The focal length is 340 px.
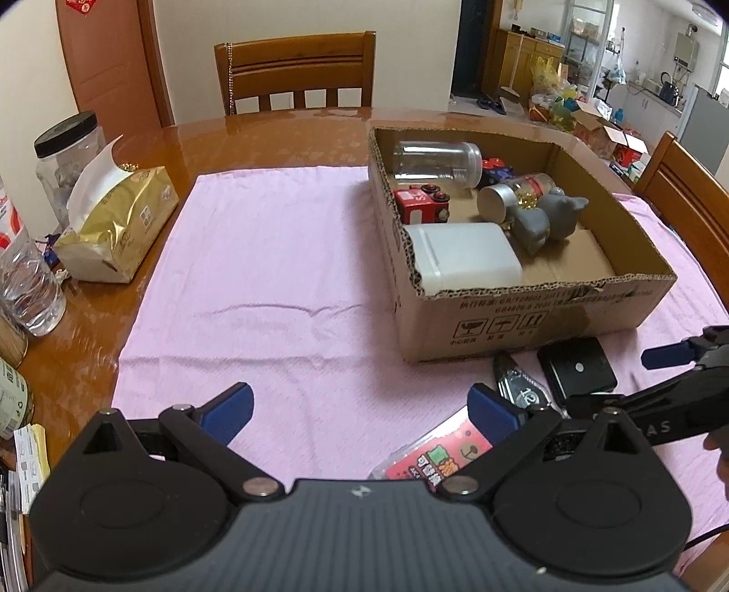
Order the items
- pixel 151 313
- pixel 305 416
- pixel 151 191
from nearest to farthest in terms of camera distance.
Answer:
pixel 305 416 < pixel 151 313 < pixel 151 191

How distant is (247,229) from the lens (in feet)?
1.057

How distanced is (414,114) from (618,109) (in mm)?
4576

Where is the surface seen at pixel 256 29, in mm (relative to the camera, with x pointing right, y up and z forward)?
(-590, 1567, 1368)

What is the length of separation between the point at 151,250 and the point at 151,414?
188 millimetres

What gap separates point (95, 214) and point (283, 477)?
0.968 feet

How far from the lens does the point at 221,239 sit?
0.314m

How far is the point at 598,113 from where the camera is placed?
7.499 ft

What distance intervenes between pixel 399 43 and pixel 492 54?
6.994 ft

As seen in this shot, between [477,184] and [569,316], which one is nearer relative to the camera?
[569,316]

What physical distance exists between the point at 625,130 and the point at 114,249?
4.441 meters

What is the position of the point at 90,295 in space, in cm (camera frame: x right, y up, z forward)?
(-28.0, 1.2, 26.9)

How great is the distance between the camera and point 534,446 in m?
0.072

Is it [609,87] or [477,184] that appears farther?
[609,87]

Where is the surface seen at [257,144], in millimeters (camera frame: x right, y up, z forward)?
(-154, 243, 450)

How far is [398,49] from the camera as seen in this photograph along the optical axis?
154.9cm

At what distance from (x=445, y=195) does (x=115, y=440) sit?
296 mm

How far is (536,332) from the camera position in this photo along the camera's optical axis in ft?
0.736

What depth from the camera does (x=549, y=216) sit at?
26.7 cm

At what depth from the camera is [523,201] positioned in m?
0.288

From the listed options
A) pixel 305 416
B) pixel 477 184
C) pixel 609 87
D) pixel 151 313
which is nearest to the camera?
pixel 305 416

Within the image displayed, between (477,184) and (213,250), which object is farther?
(477,184)

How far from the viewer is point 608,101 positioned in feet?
9.240
